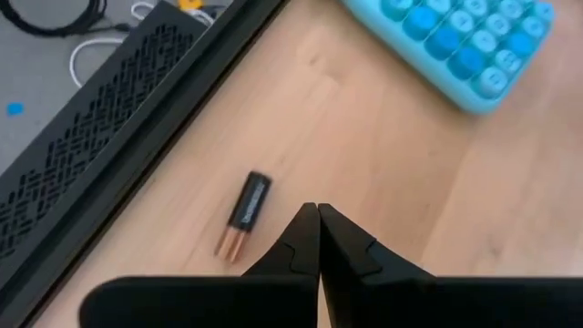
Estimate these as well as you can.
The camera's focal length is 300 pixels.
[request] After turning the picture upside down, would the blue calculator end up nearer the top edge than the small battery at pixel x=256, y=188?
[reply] no
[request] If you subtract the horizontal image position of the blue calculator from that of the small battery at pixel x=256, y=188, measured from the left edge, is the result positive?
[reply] no
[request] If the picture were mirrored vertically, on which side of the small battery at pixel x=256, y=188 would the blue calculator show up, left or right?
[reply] right
